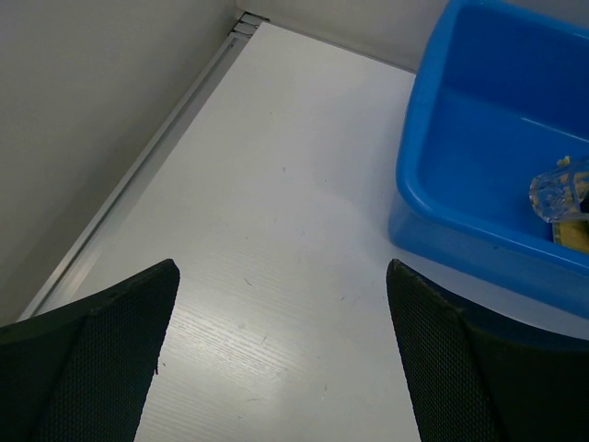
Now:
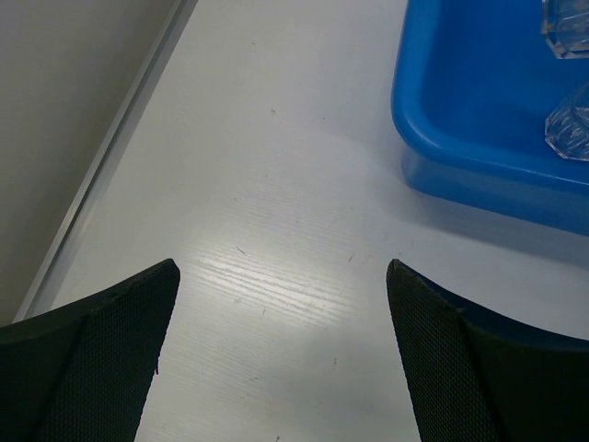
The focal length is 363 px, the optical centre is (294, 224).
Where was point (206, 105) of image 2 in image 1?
[225, 155]
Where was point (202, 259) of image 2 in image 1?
[209, 285]
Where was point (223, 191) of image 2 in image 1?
[234, 229]
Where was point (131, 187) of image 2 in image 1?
[149, 215]
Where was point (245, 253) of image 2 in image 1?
[250, 285]
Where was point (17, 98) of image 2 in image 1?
[67, 123]
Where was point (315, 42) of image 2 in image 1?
[321, 119]
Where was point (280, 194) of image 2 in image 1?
[284, 237]
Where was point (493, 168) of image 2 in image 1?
[468, 228]
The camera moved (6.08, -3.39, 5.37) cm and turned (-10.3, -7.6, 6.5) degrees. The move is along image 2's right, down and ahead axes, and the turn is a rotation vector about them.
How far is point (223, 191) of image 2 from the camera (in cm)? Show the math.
Same point in image 1: (234, 229)
Lens distortion: small
Corrected for the turn = (234, 229) rotated by (10.3, 7.6, -6.5) degrees = (280, 168)
Parallax in x = 280 - 223 = 57 px
Pixels from centre = 280 - 294 = -14 px
Depth = (focal length * move right - pixels from centre * move ahead) / parallax = (363 * 6.08 - (-14) * 5.37) / 57 = (2207.04 - (-75.18)) / 57 = 2282.22 / 57 = 40.0 cm
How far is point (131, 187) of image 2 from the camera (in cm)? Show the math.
Same point in image 1: (149, 215)
Lens distortion: small
Corrected for the turn = (149, 215) rotated by (10.3, 7.6, -6.5) degrees = (197, 164)
Parallax in x = 197 - 131 = 66 px
Pixels from centre = 197 - 294 = -97 px
Depth = (focal length * move right - pixels from centre * move ahead) / parallax = (363 * 6.08 - (-97) * 5.37) / 66 = (2207.04 - (-520.89)) / 66 = 2727.93 / 66 = 41.3 cm
